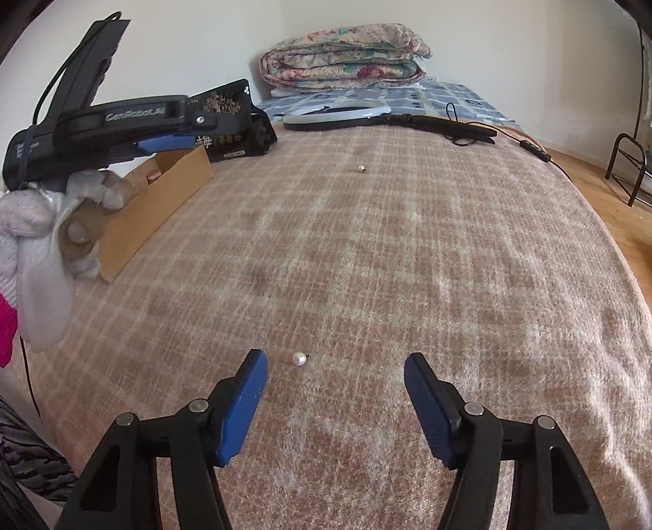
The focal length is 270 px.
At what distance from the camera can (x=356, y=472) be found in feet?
0.36

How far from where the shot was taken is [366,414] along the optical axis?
5.24 inches

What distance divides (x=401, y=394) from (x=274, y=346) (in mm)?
89

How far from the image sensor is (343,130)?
0.48 metres

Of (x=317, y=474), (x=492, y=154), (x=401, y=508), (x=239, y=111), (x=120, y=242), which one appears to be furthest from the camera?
(x=239, y=111)

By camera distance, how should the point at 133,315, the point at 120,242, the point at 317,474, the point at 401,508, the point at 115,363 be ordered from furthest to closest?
the point at 120,242 → the point at 133,315 → the point at 115,363 → the point at 317,474 → the point at 401,508

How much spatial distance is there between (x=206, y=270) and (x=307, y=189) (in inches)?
6.00

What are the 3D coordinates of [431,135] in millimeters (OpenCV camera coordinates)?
(188, -238, 418)

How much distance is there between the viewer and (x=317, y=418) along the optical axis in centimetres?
13.5

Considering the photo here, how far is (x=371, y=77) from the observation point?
3.116 feet

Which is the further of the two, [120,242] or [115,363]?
[120,242]

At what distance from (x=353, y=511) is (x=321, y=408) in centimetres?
6.5

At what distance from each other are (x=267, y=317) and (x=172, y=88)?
876mm

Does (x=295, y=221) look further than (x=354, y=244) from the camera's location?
Yes

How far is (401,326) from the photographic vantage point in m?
0.17

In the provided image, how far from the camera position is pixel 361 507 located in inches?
3.73

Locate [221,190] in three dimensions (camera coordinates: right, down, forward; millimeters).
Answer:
(-153, -110, 362)

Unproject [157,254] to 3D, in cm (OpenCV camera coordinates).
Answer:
(-20.5, -1.6, 27.9)

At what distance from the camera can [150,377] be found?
16.6cm

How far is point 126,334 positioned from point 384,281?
0.803 feet

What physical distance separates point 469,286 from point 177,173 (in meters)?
0.39

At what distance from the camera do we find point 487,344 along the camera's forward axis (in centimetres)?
14.7
